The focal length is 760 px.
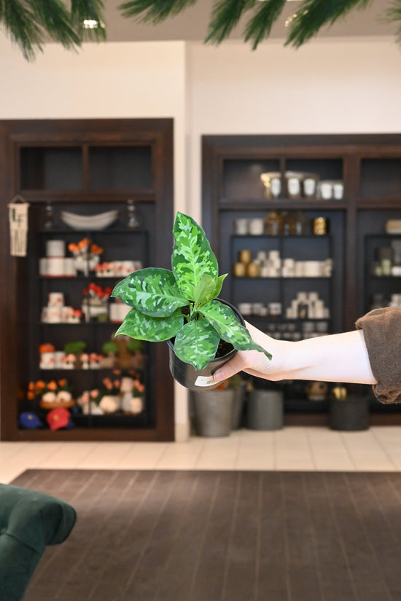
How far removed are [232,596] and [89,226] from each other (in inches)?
148

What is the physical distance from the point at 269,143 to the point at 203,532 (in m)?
3.75

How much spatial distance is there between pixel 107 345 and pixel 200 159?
1821 millimetres

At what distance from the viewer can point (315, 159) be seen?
6.80 m

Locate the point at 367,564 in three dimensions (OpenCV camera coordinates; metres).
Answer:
(0.76, 1.20, 3.46)

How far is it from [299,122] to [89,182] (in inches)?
75.2

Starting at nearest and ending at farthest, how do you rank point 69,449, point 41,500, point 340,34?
point 41,500, point 340,34, point 69,449

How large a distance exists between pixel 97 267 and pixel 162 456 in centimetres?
168

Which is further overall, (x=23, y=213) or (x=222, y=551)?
(x=23, y=213)

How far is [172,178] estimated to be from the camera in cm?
612

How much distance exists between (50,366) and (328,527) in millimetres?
3092

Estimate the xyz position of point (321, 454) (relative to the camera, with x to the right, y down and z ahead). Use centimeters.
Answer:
(89, 114, 564)

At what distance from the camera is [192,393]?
21.5ft

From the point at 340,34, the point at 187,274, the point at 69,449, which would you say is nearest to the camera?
the point at 187,274

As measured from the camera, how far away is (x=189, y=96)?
6449 millimetres

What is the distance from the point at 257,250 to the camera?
6.99m

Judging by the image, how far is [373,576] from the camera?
10.9 ft

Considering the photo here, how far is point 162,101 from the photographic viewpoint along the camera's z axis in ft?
20.0

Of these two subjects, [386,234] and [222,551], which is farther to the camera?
[386,234]

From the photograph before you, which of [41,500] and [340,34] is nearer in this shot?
[41,500]

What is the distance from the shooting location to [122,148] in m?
6.62

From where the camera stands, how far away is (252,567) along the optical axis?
3.45 m

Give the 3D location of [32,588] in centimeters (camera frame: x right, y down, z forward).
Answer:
(-72, 123, 325)
